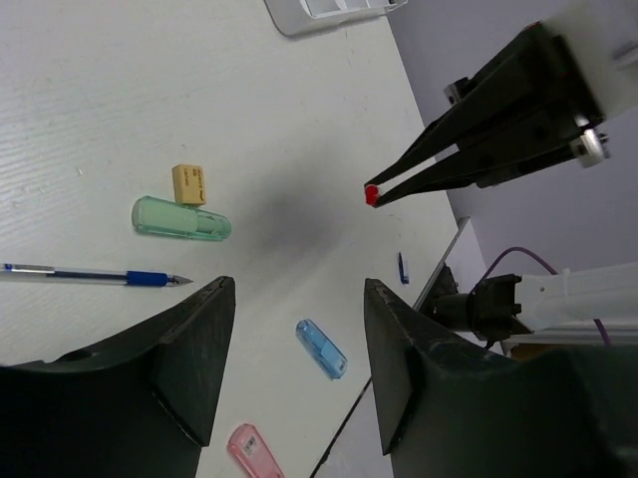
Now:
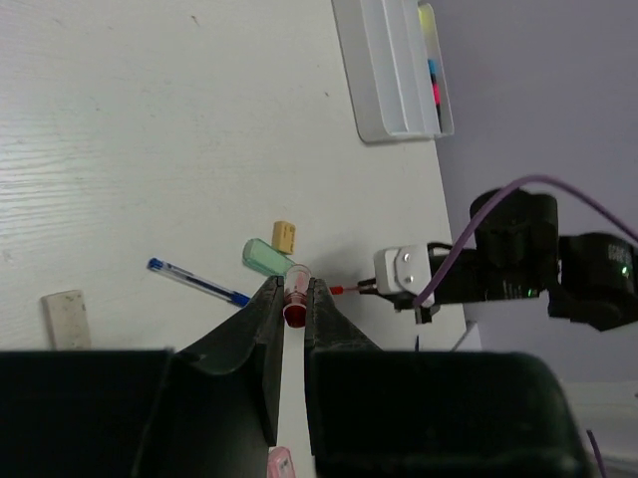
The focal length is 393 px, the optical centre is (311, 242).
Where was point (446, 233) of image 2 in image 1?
[418, 129]
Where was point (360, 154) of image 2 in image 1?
[283, 53]
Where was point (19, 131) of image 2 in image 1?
out of view
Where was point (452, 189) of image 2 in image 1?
[418, 73]
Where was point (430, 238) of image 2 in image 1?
[399, 140]
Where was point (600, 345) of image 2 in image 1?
[603, 216]
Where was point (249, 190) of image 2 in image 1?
[121, 135]
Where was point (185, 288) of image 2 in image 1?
[52, 286]
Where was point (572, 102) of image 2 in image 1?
out of view
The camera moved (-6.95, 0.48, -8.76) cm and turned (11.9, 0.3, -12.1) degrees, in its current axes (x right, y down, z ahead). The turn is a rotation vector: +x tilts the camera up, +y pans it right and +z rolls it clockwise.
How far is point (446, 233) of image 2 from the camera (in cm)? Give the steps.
In image 1: (418, 129)
Lens distortion: small
With the camera's turn undone = (418, 129) rotated by (-11.9, -0.3, 12.1) degrees = (425, 237)
Disparity in x = 425 − 446 = -21 px
Pixels from centre = 425 − 311 = 114 px
Depth = (focal length × move right − pixels from centre × move ahead) ÷ disparity = (393 × (-6.95) − 114 × (-8.76)) ÷ (-21) = (-2731.35 − (-998.64)) ÷ (-21) = -1732.71 ÷ (-21) = 82.5 cm
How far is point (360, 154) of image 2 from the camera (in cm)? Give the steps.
In image 1: (283, 53)
Lens distortion: small
With the camera's turn undone = (283, 53) rotated by (-11.9, -0.3, 12.1) degrees = (312, 143)
Disparity in x = 312 − 360 = -48 px
Pixels from centre = 312 − 311 = 1 px
Depth = (focal length × move right − pixels from centre × move ahead) ÷ disparity = (393 × (-6.95) − 1 × (-8.76)) ÷ (-48) = (-2731.35 − (-8.76)) ÷ (-48) = -2722.59 ÷ (-48) = 56.7 cm
